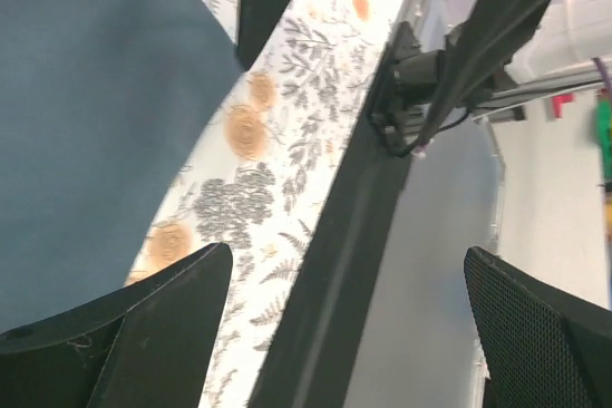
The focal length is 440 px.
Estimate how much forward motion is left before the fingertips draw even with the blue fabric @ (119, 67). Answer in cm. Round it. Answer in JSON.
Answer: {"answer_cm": 10}
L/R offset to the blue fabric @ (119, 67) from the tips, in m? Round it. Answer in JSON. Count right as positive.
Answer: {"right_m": -0.11}
